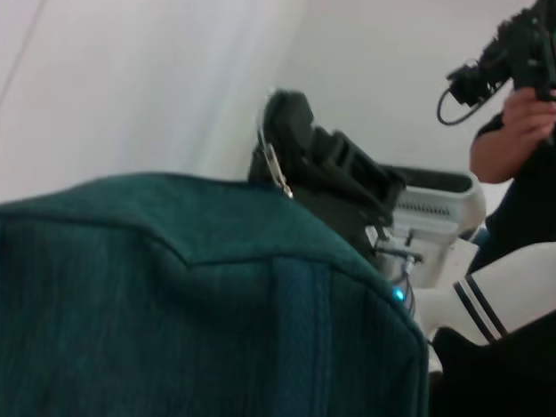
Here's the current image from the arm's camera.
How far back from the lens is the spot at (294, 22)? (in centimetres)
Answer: 148 centimeters
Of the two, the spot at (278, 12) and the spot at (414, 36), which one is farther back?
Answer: the spot at (414, 36)
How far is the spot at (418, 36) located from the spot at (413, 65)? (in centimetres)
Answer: 8 centimeters
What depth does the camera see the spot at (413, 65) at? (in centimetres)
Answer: 153 centimeters
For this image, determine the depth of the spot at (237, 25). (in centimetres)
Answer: 108 centimeters
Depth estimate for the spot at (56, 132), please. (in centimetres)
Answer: 66 centimeters
